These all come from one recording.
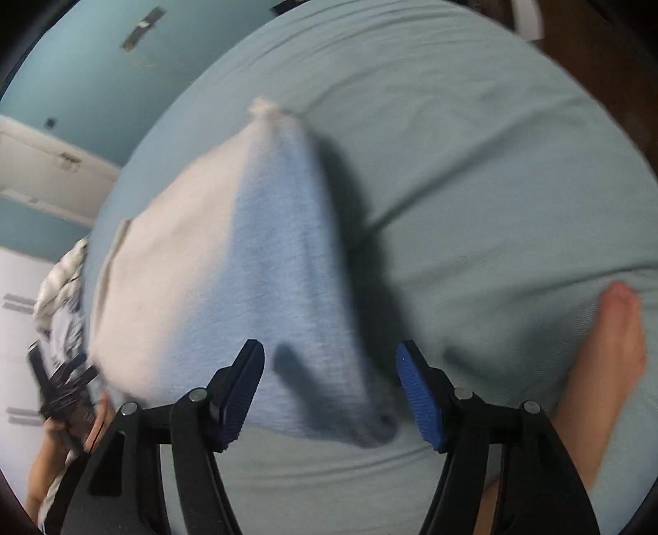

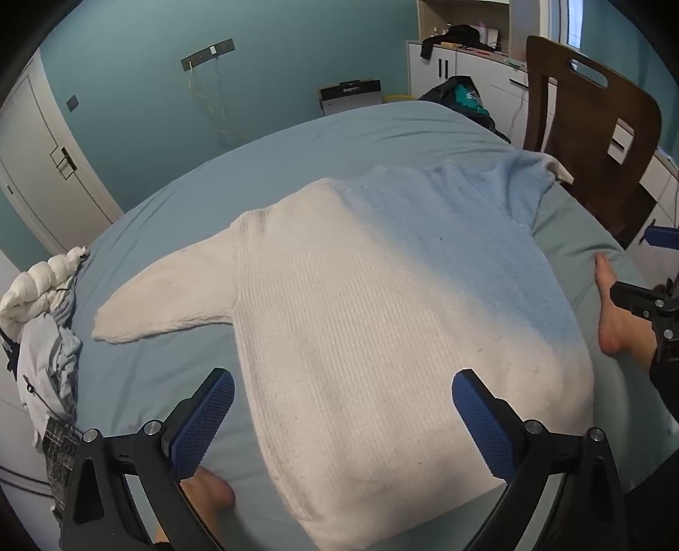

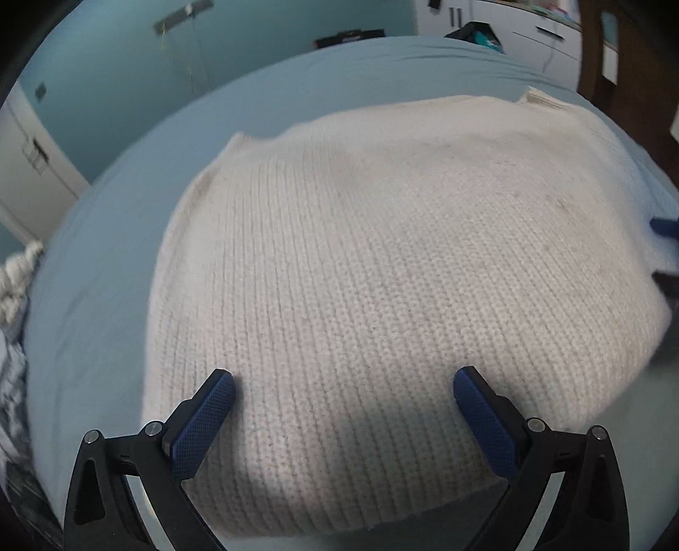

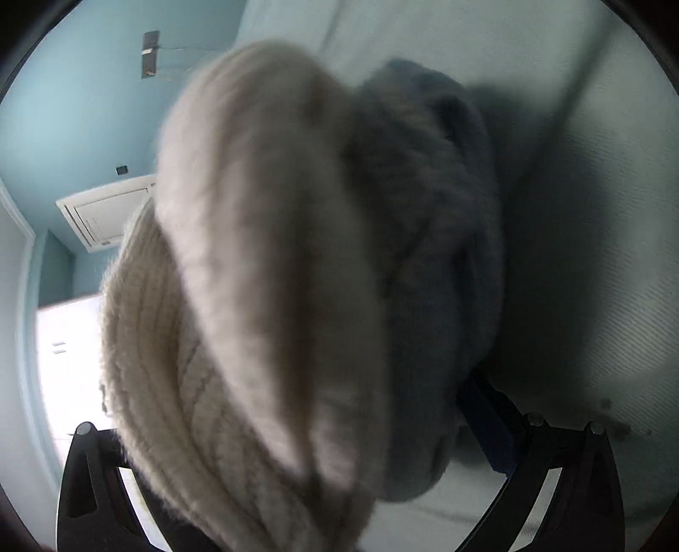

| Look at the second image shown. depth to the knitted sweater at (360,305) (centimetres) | 39 |
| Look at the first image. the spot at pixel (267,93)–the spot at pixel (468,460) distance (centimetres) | 36 |
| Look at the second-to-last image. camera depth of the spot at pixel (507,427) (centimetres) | 6 |
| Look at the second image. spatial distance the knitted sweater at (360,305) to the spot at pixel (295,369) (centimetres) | 13 |
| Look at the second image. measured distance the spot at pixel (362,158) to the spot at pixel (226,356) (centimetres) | 56 |
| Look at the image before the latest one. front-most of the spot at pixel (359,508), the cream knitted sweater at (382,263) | spot at pixel (359,508) |
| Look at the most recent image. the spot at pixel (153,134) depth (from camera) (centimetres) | 114 |
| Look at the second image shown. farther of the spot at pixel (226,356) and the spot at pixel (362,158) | spot at pixel (362,158) |
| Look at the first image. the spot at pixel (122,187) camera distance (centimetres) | 47 |
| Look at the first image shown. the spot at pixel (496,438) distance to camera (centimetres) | 6 |
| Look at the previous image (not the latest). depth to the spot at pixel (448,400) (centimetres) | 9 |
